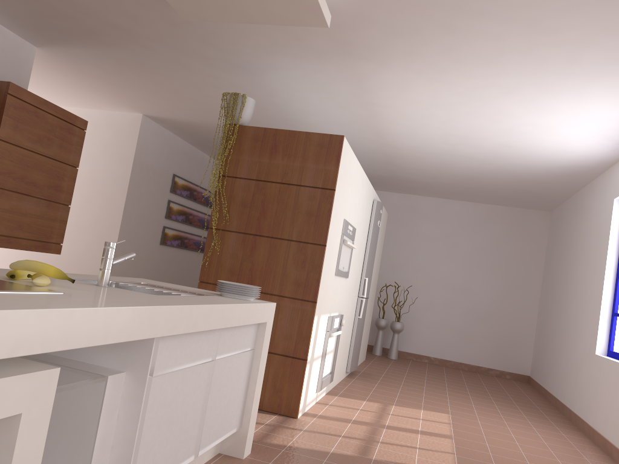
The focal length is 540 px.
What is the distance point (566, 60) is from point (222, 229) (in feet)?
8.28

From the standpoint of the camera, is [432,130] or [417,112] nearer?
[417,112]

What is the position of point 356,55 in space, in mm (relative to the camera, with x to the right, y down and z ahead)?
(322, -1199, 3634)

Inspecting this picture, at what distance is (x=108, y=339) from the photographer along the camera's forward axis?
1.43 metres

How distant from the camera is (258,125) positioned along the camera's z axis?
5852mm

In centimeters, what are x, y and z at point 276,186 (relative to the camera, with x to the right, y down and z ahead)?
(-24, -33, 389)

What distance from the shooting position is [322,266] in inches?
147

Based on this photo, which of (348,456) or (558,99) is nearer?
(348,456)

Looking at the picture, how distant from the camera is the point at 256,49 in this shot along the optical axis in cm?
382

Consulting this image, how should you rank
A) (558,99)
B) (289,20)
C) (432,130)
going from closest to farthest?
(289,20) → (558,99) → (432,130)

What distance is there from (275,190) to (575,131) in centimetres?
252

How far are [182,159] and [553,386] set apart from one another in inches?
213

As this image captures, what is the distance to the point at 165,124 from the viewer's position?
647cm

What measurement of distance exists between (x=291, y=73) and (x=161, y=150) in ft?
10.0

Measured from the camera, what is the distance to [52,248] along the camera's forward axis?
4547mm

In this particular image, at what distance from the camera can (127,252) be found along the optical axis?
20.6 ft

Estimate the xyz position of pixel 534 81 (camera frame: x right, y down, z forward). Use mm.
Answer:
(1501, -1004, 3583)

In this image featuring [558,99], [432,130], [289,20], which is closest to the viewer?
[289,20]

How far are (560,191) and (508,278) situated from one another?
1833 millimetres

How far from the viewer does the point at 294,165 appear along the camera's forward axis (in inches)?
153

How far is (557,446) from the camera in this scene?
13.5 ft

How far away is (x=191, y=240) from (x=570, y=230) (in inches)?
199
